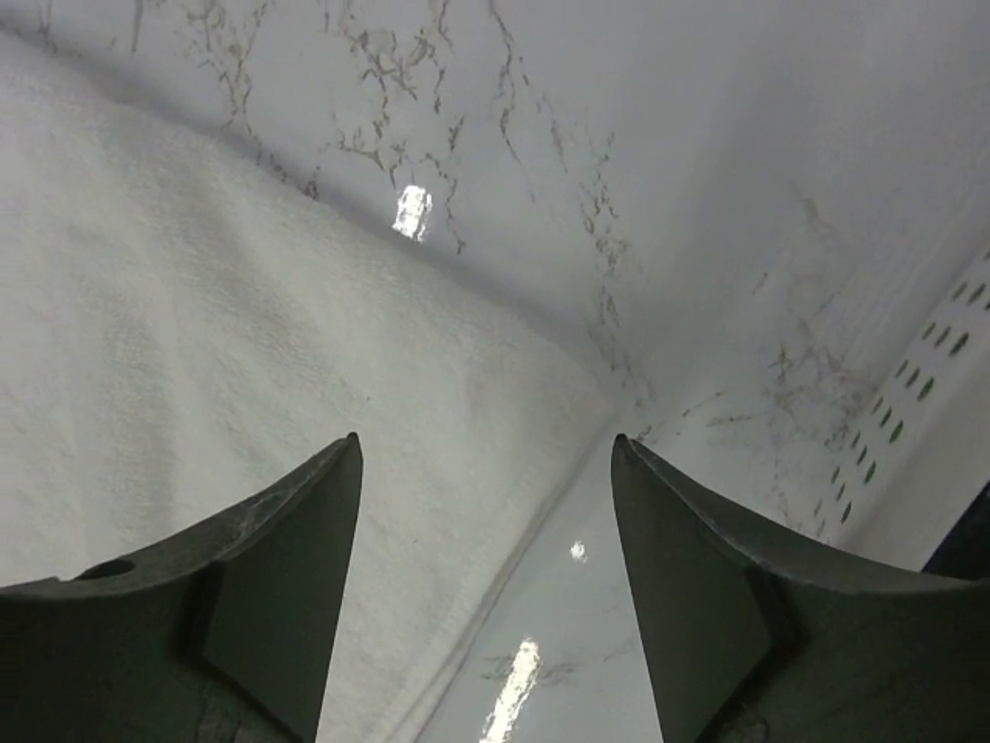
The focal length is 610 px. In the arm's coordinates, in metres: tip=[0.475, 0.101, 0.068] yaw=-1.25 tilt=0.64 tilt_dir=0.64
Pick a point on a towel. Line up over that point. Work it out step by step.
Towel: at (204, 325)
Going straight down, the gripper lands at: (525, 391)
Gap right in the image ≈ -0.123 m
Gap up in the image ≈ 0.019 m
Image right, in the arm's axes = (cos(yaw), sin(yaw)) = (cos(-1.25), sin(-1.25)) = (0.315, -0.949)
Image up, in the arm's axes = (-sin(yaw), cos(yaw)) = (0.949, 0.315)
Move = gap right × image right + gap up × image up = -0.123 × (0.315, -0.949) + 0.019 × (0.949, 0.315) = (-0.021, 0.123) m
Target = tip + move = (0.475, 0.101) + (-0.021, 0.123) = (0.454, 0.224) m
Distance to move = √((-0.021)² + 0.123²) = 0.125 m
Lined up before moving (within 0.02 m)? 0.125 ≥ 0.02, so no
